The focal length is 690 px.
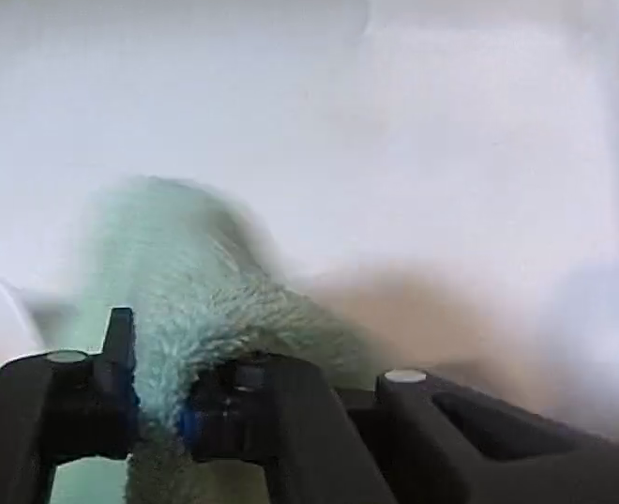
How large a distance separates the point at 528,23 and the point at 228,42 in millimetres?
200

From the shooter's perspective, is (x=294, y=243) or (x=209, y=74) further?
(x=209, y=74)

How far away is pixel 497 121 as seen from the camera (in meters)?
0.386

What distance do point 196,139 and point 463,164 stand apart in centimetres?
15.4

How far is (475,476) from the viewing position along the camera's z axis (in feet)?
0.232

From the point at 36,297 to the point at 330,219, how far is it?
0.518 feet

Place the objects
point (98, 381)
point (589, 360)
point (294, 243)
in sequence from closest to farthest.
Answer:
1. point (98, 381)
2. point (589, 360)
3. point (294, 243)

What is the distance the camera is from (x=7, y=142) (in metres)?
0.421

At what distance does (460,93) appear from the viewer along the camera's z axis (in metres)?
0.403

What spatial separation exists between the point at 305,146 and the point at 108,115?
131mm

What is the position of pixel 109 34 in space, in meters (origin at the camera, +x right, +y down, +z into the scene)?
(-0.143, -0.158, 0.477)

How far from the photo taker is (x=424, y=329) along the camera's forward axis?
1.038 feet

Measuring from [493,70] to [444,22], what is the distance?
0.047 metres

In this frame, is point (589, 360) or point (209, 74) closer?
point (589, 360)

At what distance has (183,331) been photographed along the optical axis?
108 millimetres

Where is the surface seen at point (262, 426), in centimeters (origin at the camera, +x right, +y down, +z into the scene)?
(-0.6, 2.4, 9.6)

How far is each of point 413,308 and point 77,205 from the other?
19.5cm

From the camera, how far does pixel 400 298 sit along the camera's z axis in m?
0.328

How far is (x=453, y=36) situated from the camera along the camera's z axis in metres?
0.431

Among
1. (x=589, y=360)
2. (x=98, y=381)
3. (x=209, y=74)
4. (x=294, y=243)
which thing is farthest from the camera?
(x=209, y=74)

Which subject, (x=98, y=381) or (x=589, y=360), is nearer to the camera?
(x=98, y=381)

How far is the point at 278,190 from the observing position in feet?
1.224

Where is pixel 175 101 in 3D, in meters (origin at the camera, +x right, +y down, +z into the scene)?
(-0.083, -0.094, 0.425)
